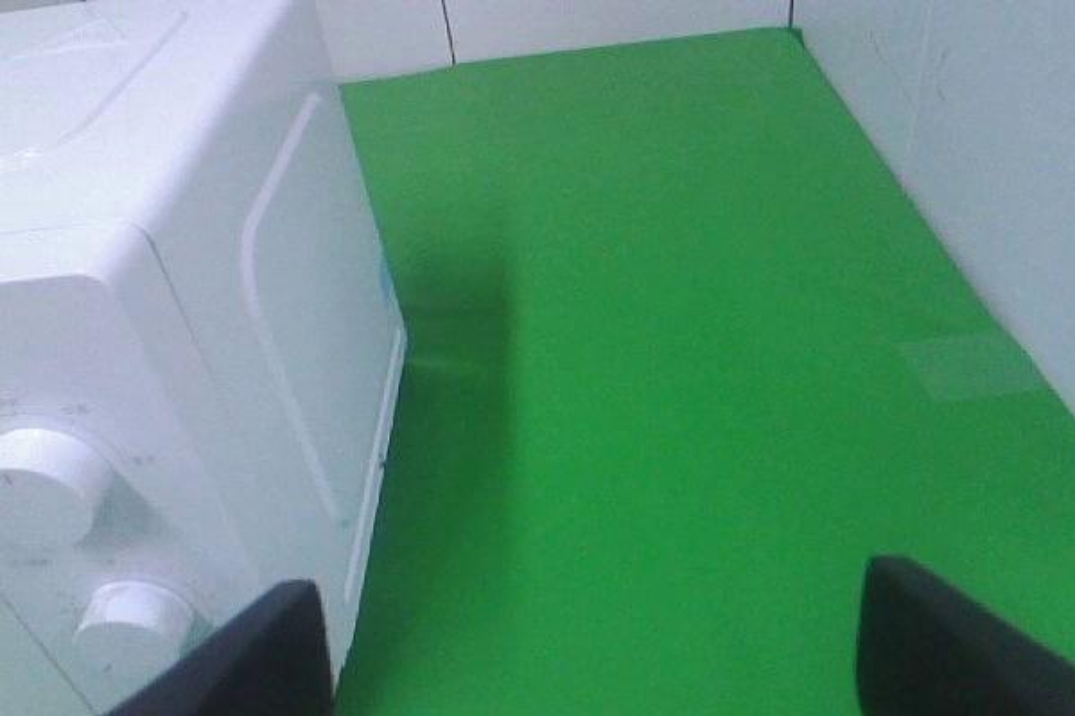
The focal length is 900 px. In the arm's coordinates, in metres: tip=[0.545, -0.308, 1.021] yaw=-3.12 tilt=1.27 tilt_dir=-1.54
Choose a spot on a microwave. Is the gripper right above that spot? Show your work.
Microwave: pixel (162, 359)
Going straight down, the gripper lands: below the image
Gap right in the image ≈ -0.123 m
Gap up in the image ≈ 0.148 m
Image right, in the arm's axes = (cos(yaw), sin(yaw)) = (cos(-3.12), sin(-3.12)) = (-1.000, -0.022)
Image up, in the arm's axes = (-sin(yaw), cos(yaw)) = (0.022, -1.000)
Move = gap right * image right + gap up * image up = -0.123 * (-1.000, -0.022) + 0.148 * (0.022, -1.000) = (0.126, -0.145) m
Goal = tip + move = (0.545, -0.308) + (0.126, -0.145) = (0.671, -0.453) m
Distance to move = sqrt(0.126^2 + (-0.145)^2) = 0.192 m
Lined up (within 0.02 m)? 0.192 >= 0.02, so no
